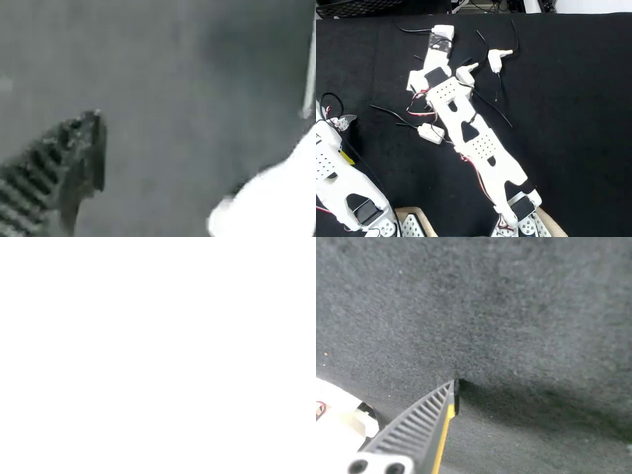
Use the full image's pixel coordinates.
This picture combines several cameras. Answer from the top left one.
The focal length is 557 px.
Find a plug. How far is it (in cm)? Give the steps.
Position in the image: (279, 214)
Endpoints: (235, 195), (315, 225)
Span in pixels = sqrt((315 - 235)**2 + (225 - 195)**2) = 85 px
Actual span ~ 2.0 cm
Distance = focal length * actual span / span in pixels = 557 * 2.0 / 85 = 13.1 cm
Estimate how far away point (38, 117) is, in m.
0.169
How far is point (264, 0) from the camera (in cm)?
14.0
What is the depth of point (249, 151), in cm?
14.6
